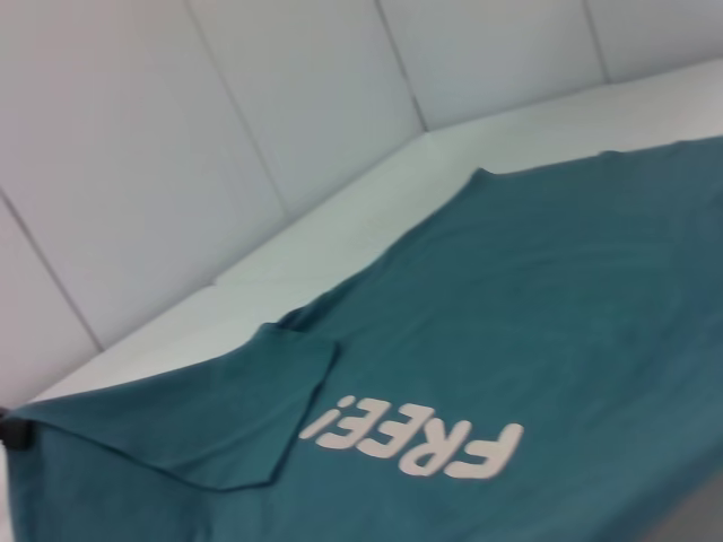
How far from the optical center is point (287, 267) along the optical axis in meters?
0.946

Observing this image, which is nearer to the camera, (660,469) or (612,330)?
(660,469)

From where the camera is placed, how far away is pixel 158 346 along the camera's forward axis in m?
0.865

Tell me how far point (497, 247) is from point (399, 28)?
75.5 cm

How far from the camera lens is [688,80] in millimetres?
944

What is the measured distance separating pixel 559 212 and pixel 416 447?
36.0 centimetres

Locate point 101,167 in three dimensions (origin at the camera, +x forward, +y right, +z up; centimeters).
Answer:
(96.4, -37.3, 14.8)

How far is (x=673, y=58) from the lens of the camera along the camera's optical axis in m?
1.012

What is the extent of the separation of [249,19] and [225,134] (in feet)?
0.651

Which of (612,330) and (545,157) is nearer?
(612,330)

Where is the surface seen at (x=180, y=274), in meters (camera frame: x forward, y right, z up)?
(1.044, -0.286, -0.002)

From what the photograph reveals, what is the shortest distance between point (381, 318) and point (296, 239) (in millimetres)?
451

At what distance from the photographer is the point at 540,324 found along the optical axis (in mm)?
508

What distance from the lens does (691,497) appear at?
0.315 m

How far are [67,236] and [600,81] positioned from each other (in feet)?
2.746

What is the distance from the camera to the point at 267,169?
1.152 metres

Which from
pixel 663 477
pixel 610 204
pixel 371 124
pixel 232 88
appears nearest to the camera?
pixel 663 477

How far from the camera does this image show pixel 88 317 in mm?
949

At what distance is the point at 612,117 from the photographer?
93.5cm

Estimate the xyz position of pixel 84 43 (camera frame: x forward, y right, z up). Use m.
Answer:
(0.950, -0.390, 0.316)

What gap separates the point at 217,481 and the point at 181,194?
2.097 feet

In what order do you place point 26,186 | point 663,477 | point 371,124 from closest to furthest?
point 663,477
point 26,186
point 371,124
